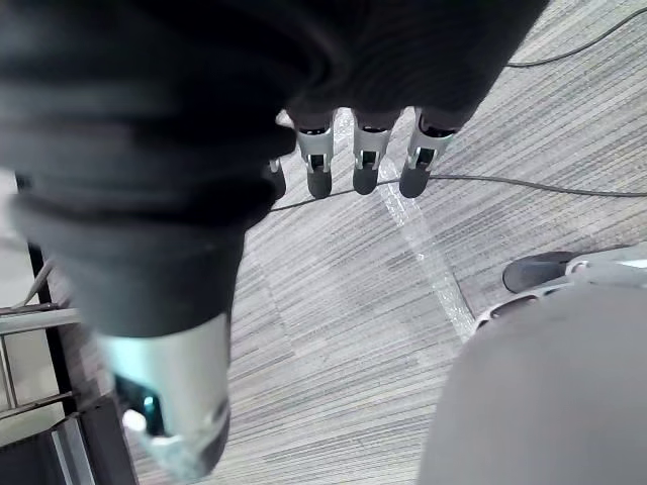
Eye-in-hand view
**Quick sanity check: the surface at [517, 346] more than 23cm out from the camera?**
no

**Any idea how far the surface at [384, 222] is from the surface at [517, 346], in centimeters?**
approx. 49.2cm

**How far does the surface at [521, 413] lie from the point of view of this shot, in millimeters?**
approx. 118mm

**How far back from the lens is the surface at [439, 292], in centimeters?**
approx. 57.7cm

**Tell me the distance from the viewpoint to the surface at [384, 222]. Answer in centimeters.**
approx. 62.3cm

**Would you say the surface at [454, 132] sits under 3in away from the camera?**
no

